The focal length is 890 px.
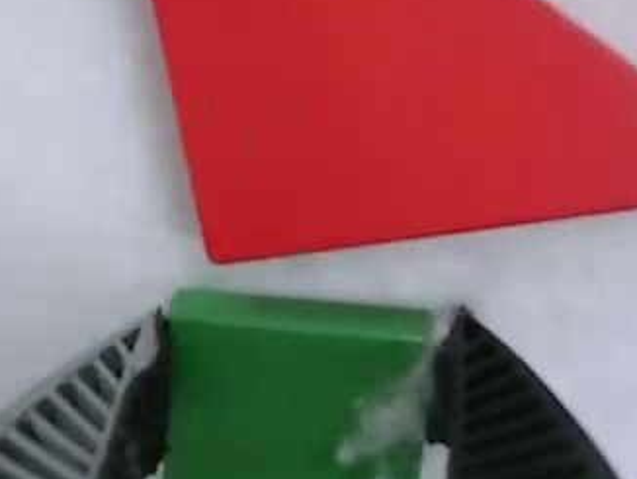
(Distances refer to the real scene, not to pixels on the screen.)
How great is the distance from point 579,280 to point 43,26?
7.5 cm

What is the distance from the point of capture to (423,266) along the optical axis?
0.122 metres

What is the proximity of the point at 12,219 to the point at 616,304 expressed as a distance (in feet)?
0.261

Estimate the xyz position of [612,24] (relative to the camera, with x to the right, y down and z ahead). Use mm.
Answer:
(34, -25, 108)

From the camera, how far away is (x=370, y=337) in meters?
0.121

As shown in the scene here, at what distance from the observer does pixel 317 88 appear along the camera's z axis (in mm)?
105

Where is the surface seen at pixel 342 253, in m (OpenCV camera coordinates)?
(0.003, 0.002, 0.121)

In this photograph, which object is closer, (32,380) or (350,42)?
(350,42)

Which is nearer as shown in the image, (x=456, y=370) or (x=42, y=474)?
(x=42, y=474)

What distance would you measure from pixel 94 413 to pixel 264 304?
0.094ft

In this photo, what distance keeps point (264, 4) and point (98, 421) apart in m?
0.053

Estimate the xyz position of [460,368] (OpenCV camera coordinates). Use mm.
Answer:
(18, 17, 119)

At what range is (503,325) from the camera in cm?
12.4

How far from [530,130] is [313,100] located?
2.5 cm

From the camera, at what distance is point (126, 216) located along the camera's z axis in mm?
118

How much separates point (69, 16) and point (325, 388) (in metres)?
0.060

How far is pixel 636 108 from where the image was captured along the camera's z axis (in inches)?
4.16

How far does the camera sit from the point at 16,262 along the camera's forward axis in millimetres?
119

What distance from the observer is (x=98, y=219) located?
0.118 meters

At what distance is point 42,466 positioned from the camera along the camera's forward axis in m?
0.097
